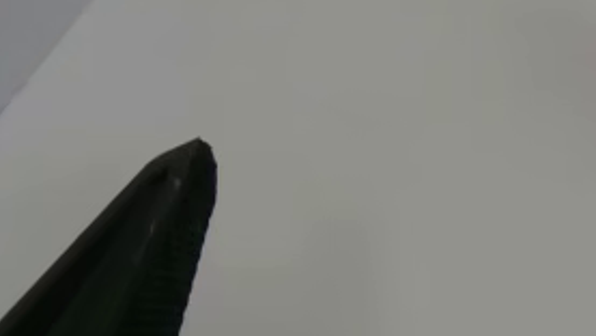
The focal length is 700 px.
What's the camera's distance to the surface at column 427, row 98 (cm)? Just the number. -> 39.8
Say which is nearer to the lens: the surface at column 588, row 309 or the surface at column 500, row 82. -> surface at column 588, row 309
Guess how far the surface at column 358, row 257 is from the lens. Use cm. Just the number. -> 31.3
Check whether the distance from the camera to the surface at column 280, row 194 exceeds 18 cm. -> Yes.
What is the distance between the camera and the surface at column 229, row 171 (cm)? Just the number. -> 37.2
Tell me how far it is between the surface at column 500, row 82 and the surface at column 229, row 171. Use cm. Just the number. -> 16.5
Using depth, how far is the surface at column 280, row 194 from the surface at column 427, row 98 (cm)? Just the number. -> 10.9
